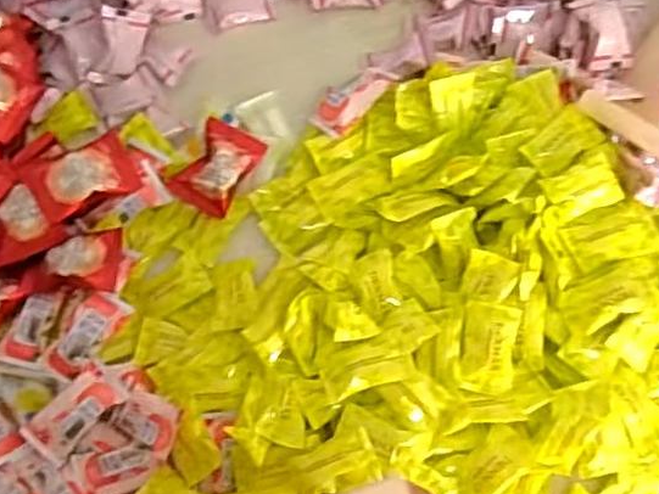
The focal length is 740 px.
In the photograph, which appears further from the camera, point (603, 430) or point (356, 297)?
point (356, 297)

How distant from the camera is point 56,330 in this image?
554mm

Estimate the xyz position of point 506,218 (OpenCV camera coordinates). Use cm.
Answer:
(13.2, -2.1, 56.3)

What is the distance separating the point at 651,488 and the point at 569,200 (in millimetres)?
214

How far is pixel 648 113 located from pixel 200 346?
0.396 meters

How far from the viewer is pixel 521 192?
21.94 inches

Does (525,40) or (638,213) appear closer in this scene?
(638,213)

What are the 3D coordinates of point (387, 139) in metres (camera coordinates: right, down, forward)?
(0.047, -0.086, 0.606)

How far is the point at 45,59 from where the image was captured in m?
0.641

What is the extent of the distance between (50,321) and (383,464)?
27.2cm

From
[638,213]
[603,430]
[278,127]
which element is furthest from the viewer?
[278,127]

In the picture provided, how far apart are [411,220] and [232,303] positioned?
15.4cm

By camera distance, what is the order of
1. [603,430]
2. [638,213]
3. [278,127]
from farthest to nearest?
[278,127] → [638,213] → [603,430]

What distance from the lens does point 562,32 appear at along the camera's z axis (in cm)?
63.2

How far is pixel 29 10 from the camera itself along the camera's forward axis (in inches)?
25.00

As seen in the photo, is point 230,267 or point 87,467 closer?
point 87,467

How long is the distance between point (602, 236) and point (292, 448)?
273 millimetres

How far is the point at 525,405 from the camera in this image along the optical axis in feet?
1.700

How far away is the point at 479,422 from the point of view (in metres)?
0.517

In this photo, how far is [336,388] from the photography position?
51.6 cm

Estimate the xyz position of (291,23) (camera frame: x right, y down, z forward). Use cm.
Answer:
(-3.4, -19.5, 66.7)

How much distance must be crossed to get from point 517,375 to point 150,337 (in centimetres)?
27.7

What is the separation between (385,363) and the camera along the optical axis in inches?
20.30
